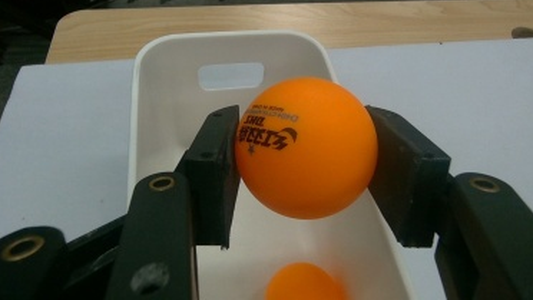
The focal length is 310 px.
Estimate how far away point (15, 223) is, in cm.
20.2
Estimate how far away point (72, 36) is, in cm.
32.9
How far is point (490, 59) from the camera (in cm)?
32.4
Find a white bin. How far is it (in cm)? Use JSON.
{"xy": [225, 73], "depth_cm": 28.6}
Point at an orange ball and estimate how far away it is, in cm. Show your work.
Pixel: (301, 282)
Edges: (271, 281), (334, 281)
Apparent size = 334 - 271 = 63 px
Actual size ≈ 3.3 cm
Depth = focal length · actual size / apparent size = 310 · 3.3 / 63 = 16.2 cm
